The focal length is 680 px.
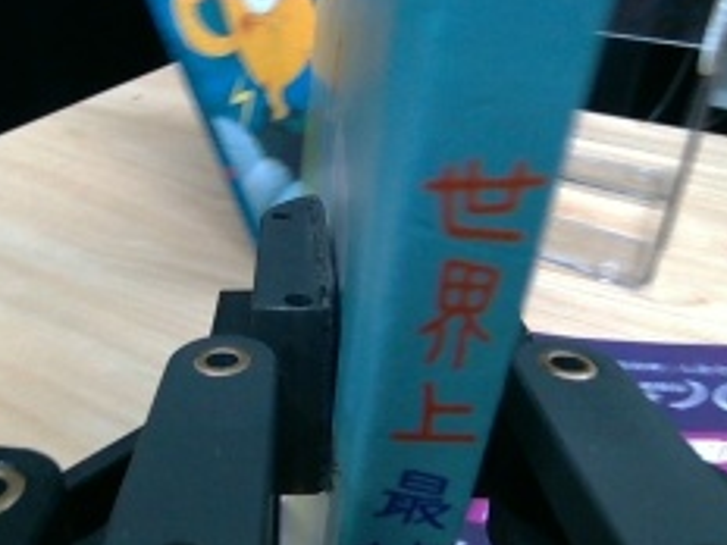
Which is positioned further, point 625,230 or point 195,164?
point 195,164

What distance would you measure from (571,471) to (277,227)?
0.059 metres

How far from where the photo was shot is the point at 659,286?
1.161 feet

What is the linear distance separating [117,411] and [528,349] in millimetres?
217

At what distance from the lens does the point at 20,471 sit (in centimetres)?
5.7

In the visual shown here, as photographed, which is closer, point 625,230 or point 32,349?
point 32,349

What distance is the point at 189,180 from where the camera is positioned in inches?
16.70

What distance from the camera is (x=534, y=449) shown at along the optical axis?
0.072m

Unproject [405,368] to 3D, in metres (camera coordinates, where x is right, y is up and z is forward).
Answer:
(0.004, -0.009, 0.063)

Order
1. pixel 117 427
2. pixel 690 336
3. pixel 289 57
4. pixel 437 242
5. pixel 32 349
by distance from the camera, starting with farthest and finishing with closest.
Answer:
pixel 289 57 → pixel 690 336 → pixel 32 349 → pixel 117 427 → pixel 437 242

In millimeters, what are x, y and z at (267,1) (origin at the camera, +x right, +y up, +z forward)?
(-51, 143, 347)

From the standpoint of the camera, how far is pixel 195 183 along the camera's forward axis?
0.422m

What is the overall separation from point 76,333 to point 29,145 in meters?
0.228

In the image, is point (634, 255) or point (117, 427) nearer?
point (117, 427)

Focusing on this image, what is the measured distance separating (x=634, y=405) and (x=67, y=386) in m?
0.249

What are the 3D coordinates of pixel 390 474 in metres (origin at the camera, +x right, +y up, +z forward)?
(0.002, -0.020, 0.070)

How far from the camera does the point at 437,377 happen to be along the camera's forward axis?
6.4 centimetres

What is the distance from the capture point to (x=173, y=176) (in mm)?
429

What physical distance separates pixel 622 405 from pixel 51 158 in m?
0.452

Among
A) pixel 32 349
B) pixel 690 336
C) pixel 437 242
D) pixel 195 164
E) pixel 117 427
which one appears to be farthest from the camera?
pixel 195 164

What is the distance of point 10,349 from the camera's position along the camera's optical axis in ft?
0.933

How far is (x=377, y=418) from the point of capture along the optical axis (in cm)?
6.6
